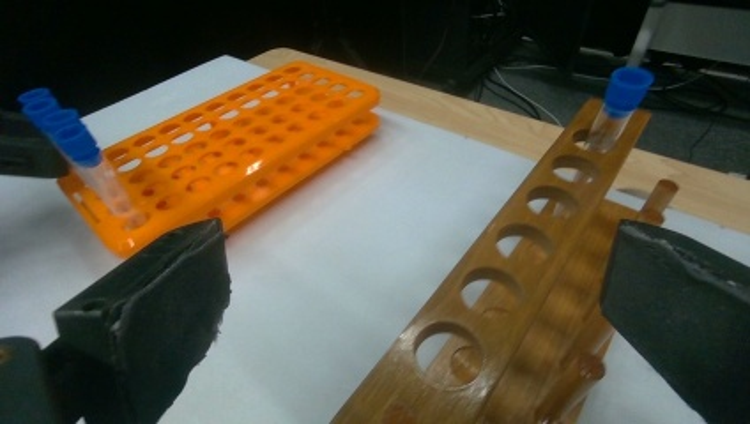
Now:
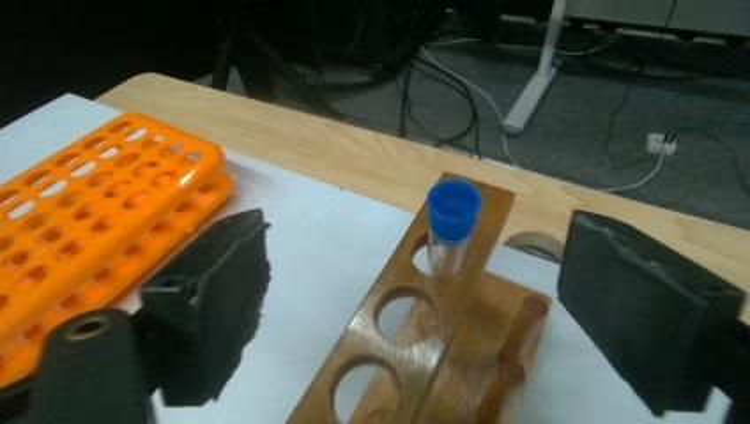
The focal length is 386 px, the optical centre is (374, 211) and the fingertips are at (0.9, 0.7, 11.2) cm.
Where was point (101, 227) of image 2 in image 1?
[294, 128]
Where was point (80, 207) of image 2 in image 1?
[274, 116]
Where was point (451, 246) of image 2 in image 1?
[617, 117]
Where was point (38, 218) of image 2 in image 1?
[244, 120]
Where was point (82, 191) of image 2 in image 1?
[273, 107]
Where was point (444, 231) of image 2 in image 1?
[619, 98]
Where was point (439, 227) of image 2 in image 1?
[616, 94]
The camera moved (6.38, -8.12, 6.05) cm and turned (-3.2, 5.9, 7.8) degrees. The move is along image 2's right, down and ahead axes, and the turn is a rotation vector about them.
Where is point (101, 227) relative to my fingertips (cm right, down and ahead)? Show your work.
In image 1: (294, 128)
Lens distortion: small
Corrected for the turn = (294, 128) rotated by (3.2, -5.9, -7.8) degrees = (238, 117)
Shift in x = 238 - 101 = 137 px
Pixels from centre = 238 - 374 = -136 px
Depth = (focal length × move right - pixels from centre × move ahead) / shift = (386 × 6.38 - (-136) × 6.05) / 137 = (2462.68 - (-822.8)) / 137 = 3285.48 / 137 = 24.0 cm
Right of the camera ≈ -17.2 cm
Down from the camera ≈ 1.0 cm
Offset = (right, down, depth) - fingertips = (-17.2, 1.0, 24.0) - (0.9, 0.7, 11.2) = (-18.1, 0.3, 12.8) cm
Between the fingers? no
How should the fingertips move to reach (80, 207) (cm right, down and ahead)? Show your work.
In image 1: (274, 116)
Lens distortion: small
Corrected for the turn = (274, 116) rotated by (3.2, -5.9, -7.8) degrees = (214, 107)
Shift in x = 214 - 80 = 134 px
Pixels from centre = 214 - 374 = -160 px
Depth = (focal length × move right - pixels from centre × move ahead) / shift = (386 × 6.38 - (-160) × 6.05) / 134 = (2462.68 - (-968)) / 134 = 3430.68 / 134 = 25.6 cm
Right of the camera ≈ -19.7 cm
Down from the camera ≈ -0.2 cm
Offset = (right, down, depth) - fingertips = (-19.7, -0.2, 25.6) - (0.9, 0.7, 11.2) = (-20.6, -0.9, 14.4) cm
Between the fingers? no
